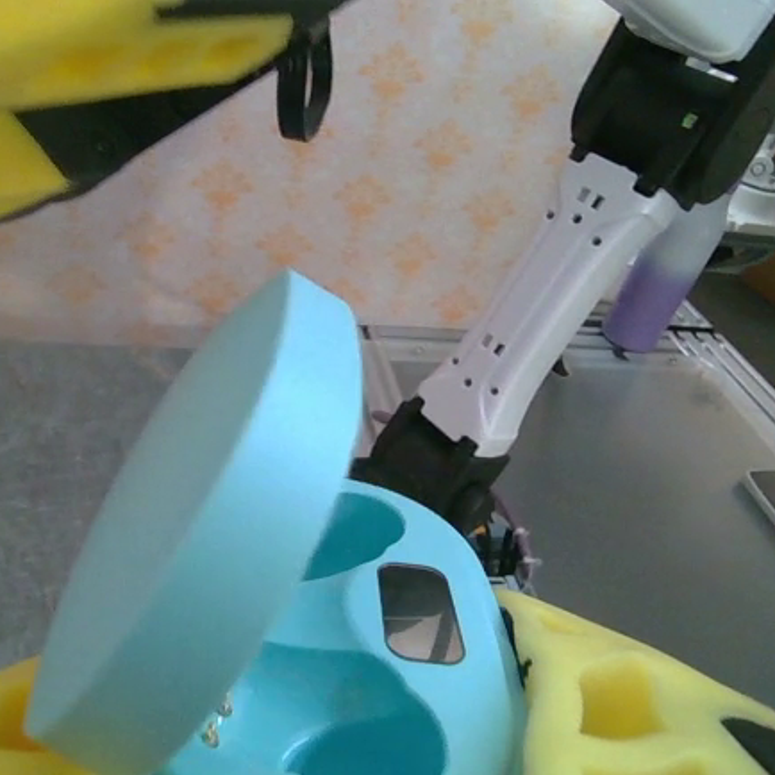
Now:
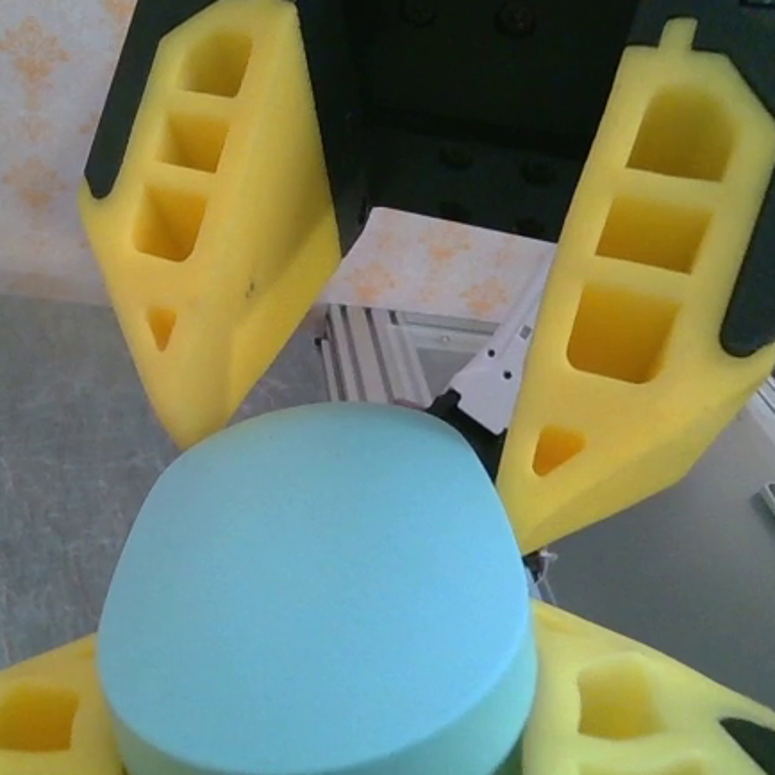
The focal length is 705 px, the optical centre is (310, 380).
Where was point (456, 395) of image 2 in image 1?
[420, 401]
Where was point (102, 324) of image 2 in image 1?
[73, 361]
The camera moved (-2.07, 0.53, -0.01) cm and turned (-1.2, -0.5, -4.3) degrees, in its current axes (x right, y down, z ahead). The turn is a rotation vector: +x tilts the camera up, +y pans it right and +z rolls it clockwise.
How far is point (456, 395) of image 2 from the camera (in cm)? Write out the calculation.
Same point in image 1: (420, 401)
Lens distortion: small
Corrected for the turn = (420, 401) rotated by (1.2, 0.5, 4.3) degrees = (425, 395)
Parallax in x = 425 - 456 = -31 px
Pixels from centre = 425 - 310 = 115 px
Depth = (focal length * move right - pixels from centre * move ahead) / parallax = (705 * (-2.07) - 115 * (-0.01)) / (-31) = (-1459.35 - (-1.15)) / (-31) = -1458.2 / (-31) = 47.0 cm
